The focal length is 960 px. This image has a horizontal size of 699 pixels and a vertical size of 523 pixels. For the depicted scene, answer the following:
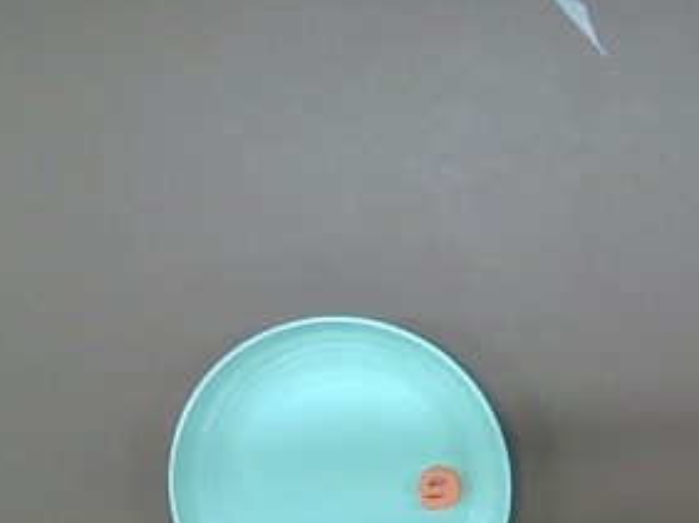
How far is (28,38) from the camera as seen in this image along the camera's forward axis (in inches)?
23.56

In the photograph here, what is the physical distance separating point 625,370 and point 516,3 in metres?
0.22

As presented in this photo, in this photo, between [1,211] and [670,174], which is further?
[1,211]

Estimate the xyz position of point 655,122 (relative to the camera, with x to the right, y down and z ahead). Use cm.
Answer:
(17.4, -7.9, 54.4)

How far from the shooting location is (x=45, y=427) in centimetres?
59.9

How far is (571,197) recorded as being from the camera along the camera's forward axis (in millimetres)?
551

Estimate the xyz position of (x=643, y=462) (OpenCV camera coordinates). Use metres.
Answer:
(0.174, 0.118, 0.545)

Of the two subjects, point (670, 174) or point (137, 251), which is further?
point (137, 251)

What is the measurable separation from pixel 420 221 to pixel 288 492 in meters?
0.18

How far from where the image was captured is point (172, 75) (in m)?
0.59

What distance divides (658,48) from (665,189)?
7.8 cm

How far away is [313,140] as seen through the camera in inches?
22.58

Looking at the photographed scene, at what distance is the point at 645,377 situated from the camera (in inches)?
21.44

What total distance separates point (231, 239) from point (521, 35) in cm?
20.2

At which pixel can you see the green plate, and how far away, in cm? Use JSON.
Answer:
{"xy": [291, 469], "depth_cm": 57.3}

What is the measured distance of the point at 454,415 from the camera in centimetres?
55.2

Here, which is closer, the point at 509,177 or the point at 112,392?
the point at 509,177

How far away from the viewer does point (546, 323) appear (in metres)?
0.55
